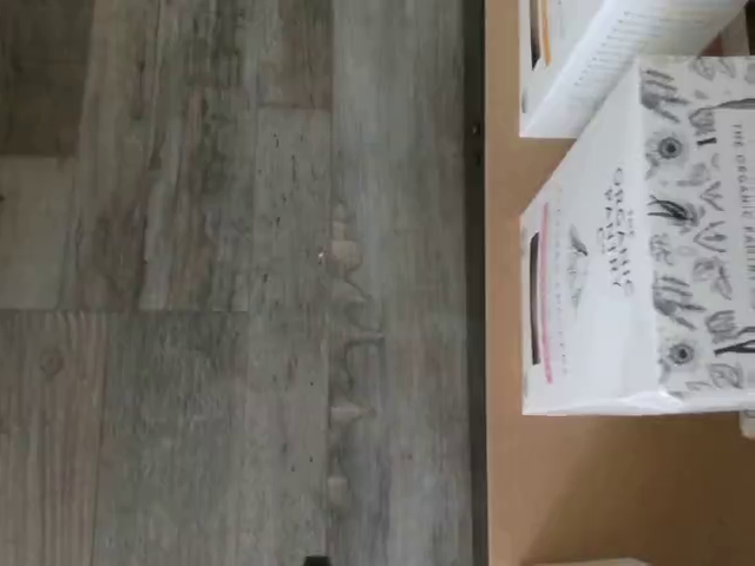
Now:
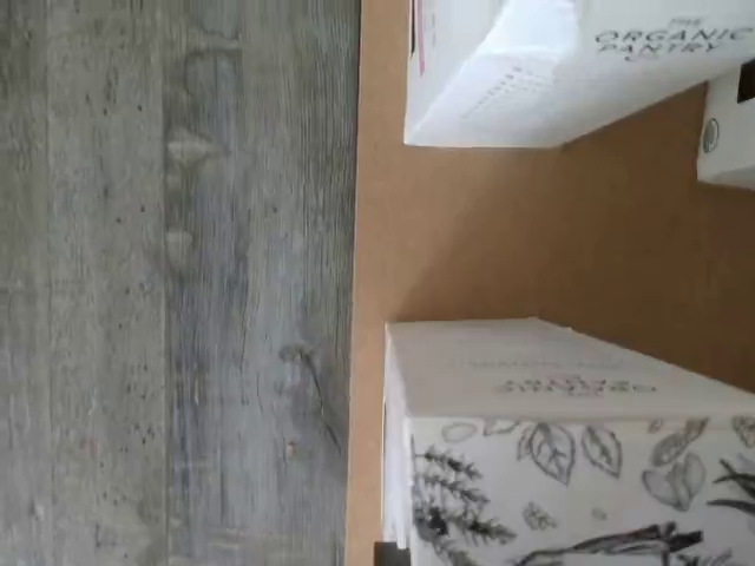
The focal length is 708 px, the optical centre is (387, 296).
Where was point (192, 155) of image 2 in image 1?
[348, 417]
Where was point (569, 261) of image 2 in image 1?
[653, 503]
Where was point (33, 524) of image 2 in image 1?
out of view
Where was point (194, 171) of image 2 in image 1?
[349, 429]
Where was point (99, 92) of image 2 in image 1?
[283, 373]
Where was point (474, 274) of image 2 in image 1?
[582, 514]
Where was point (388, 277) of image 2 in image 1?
[515, 518]
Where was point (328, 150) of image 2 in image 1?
[449, 410]
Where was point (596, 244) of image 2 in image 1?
[673, 489]
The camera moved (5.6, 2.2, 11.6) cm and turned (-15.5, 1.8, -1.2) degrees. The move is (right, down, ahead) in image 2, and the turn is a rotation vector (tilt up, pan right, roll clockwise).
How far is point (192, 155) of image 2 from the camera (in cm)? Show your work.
Match in image 1: (348, 417)
Lens distortion: small
Without the rotation = (348, 417) rotated by (15.5, -1.8, 1.2) degrees = (325, 223)
Disparity in x = 325 - 192 = 133 px
Pixels from centre = 325 - 387 = -62 px
Depth = (focal length · move right - pixels from centre · move ahead) / disparity = (708 · 5.6 - (-62) · 11.6) / 133 = (3964.8 - (-719.2)) / 133 = 4684 / 133 = 35.2 cm
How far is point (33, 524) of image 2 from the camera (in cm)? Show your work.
Match in image 1: out of view, so can't triangulate
Estimated depth ≈ 36.1 cm
